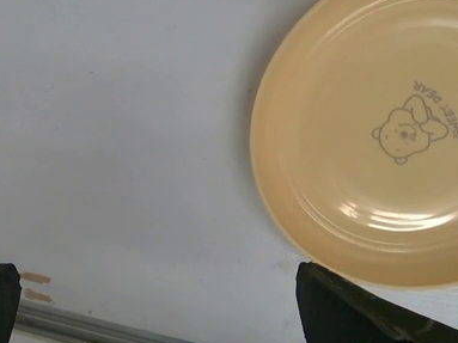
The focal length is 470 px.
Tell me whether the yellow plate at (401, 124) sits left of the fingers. nope
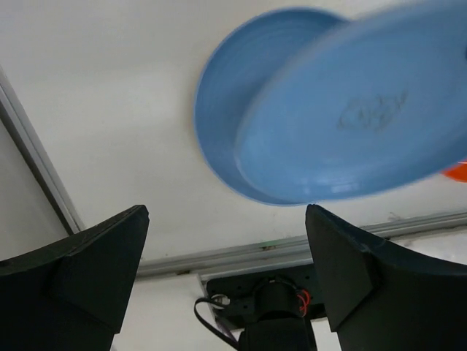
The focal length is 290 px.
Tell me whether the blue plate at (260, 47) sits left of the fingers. nope
